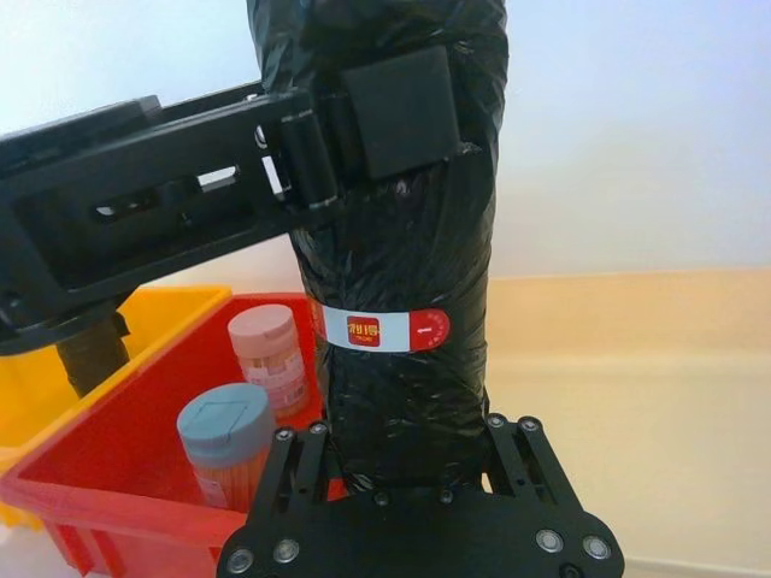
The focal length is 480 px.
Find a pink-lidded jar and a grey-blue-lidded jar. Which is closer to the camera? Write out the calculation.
Pink-lidded jar: at (263, 331), depth ~ 34.1 cm
Grey-blue-lidded jar: at (225, 428), depth ~ 24.4 cm
Compare the depths: 24.4 < 34.1
Closer: grey-blue-lidded jar
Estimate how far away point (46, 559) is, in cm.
28.3
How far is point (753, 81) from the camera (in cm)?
33.0
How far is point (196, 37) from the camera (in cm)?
41.5
